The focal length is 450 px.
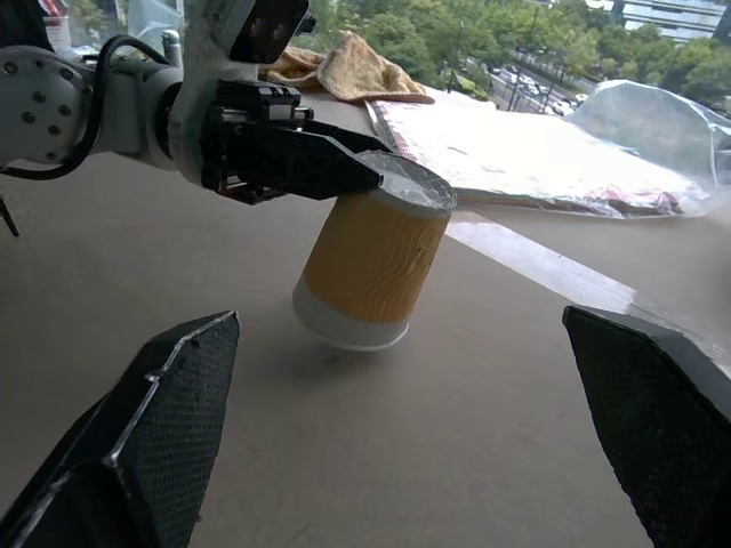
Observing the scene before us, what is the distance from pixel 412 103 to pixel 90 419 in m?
0.719

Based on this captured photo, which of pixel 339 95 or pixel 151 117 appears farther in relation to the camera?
pixel 339 95

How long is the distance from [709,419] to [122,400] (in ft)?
0.269

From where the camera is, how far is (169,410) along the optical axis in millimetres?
70

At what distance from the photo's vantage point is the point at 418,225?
8.75 inches

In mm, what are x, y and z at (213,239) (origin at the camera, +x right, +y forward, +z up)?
(-105, 324, 25)

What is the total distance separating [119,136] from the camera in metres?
0.260

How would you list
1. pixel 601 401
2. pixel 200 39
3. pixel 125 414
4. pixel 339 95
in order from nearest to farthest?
pixel 125 414, pixel 601 401, pixel 200 39, pixel 339 95

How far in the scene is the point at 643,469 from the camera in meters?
0.074

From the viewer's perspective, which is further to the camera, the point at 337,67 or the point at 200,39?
the point at 337,67

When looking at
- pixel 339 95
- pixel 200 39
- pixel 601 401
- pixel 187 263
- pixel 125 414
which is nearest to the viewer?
pixel 125 414

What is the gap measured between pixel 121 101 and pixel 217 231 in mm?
109

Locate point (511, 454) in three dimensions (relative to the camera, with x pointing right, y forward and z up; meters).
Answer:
(0.071, 0.210, -0.085)

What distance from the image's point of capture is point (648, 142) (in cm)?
65.0

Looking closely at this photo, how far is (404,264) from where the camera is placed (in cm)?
23.0

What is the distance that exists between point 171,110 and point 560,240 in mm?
338

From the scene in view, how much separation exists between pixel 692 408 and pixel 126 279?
28.6 cm

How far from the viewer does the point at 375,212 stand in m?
0.219

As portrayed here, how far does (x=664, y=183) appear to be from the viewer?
0.564 meters

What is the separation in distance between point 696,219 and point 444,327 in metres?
0.426

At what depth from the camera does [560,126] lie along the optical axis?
2.430 ft

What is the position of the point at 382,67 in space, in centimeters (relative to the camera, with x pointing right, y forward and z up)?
(3.7, 73.6, 33.9)
